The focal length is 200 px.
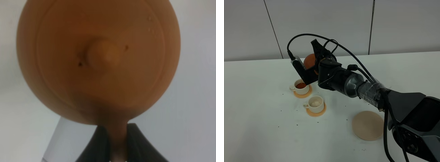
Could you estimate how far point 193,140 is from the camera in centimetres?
36.0

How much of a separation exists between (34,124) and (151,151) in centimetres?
20.1

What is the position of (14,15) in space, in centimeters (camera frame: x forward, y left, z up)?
(15.8, 7.1, 5.1)

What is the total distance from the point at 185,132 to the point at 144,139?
0.29 m

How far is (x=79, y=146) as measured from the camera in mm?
356

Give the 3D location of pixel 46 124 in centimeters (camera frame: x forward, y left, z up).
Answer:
(28.1, 8.3, -5.9)

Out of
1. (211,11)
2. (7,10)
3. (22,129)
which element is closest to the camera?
(7,10)

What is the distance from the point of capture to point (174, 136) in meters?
0.35

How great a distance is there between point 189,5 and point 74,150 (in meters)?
0.29

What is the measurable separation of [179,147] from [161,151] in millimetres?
33

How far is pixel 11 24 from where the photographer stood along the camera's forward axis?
0.522ft

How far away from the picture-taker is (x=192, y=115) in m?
0.34

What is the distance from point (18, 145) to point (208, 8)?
316mm

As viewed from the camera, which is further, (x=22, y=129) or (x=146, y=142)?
(x=22, y=129)

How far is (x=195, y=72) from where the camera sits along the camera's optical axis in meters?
0.32

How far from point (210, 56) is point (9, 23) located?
0.28 metres

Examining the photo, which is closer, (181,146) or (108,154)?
(108,154)

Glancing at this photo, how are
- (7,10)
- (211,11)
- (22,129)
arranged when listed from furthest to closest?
(211,11) > (22,129) > (7,10)

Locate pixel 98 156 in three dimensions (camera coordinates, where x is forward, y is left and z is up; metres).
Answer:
(0.084, 0.004, -0.030)

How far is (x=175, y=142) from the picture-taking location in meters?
0.35

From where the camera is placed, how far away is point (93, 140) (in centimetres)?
9.7

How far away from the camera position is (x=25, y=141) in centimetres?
25.5
